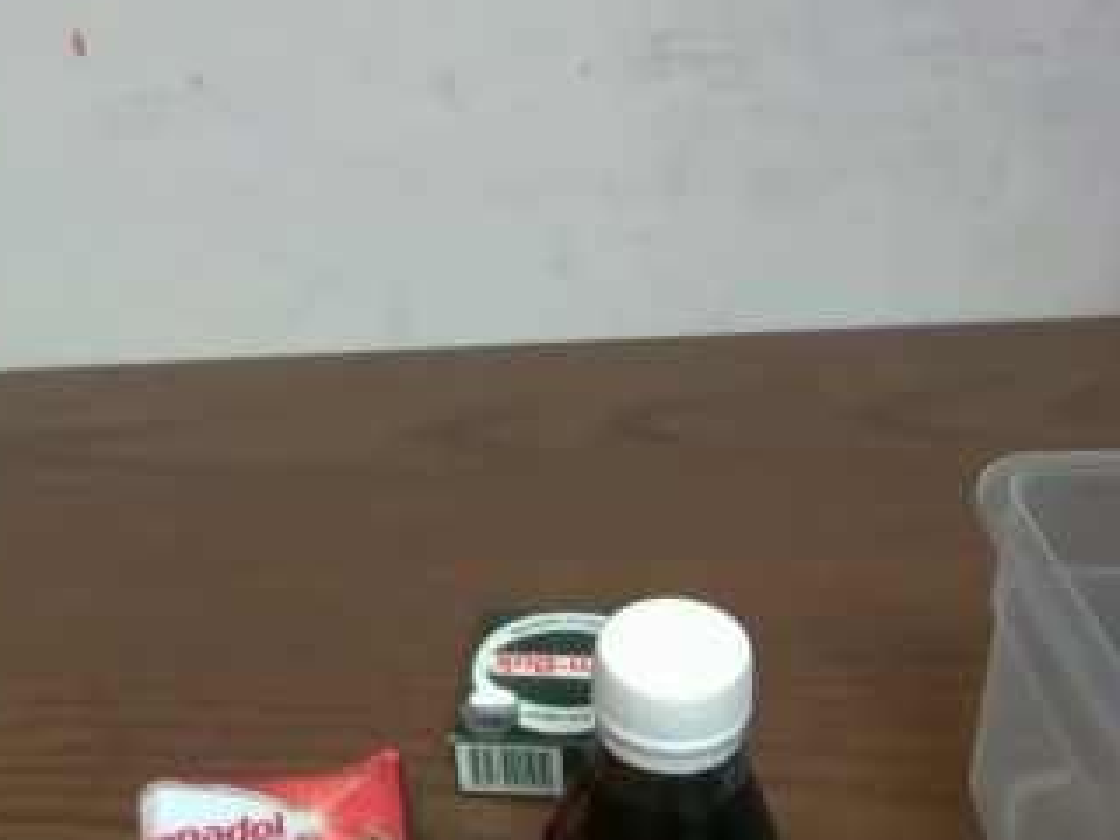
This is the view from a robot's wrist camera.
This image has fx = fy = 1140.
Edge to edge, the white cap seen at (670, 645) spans 29 mm.
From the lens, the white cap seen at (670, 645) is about 214 mm away.
